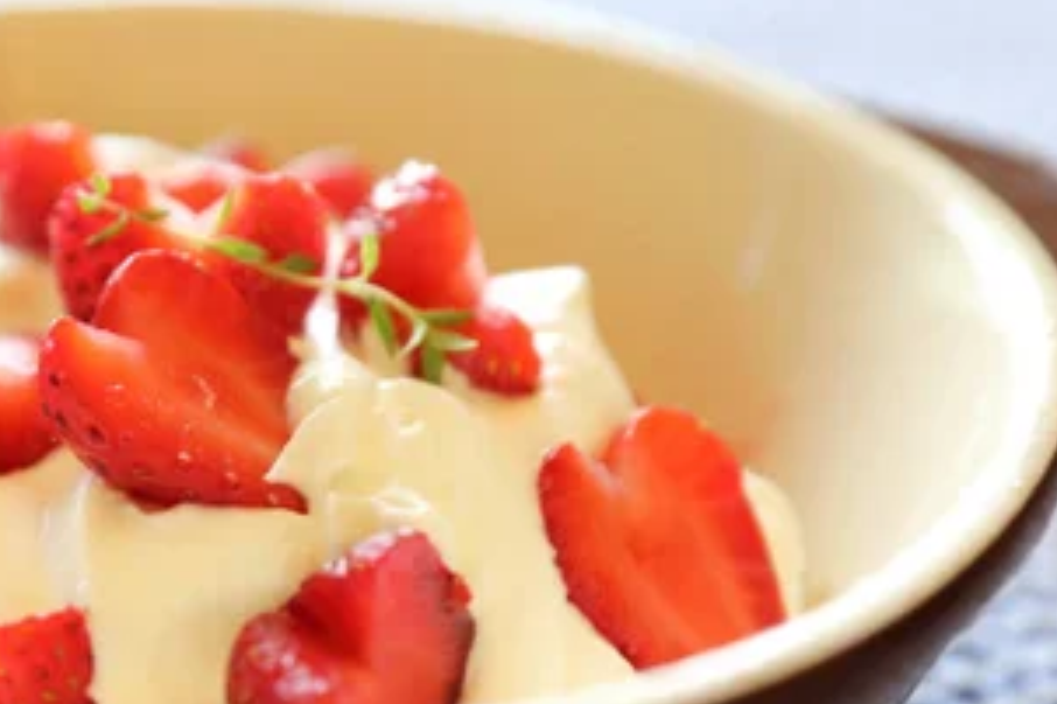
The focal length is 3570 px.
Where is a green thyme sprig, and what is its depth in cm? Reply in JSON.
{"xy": [309, 274], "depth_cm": 30.3}
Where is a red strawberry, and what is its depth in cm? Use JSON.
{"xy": [173, 387], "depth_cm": 28.7}
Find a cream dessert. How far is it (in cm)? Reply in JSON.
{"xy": [204, 453], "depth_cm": 28.5}
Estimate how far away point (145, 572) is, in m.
0.283
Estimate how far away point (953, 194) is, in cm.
32.0
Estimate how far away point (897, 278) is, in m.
0.321
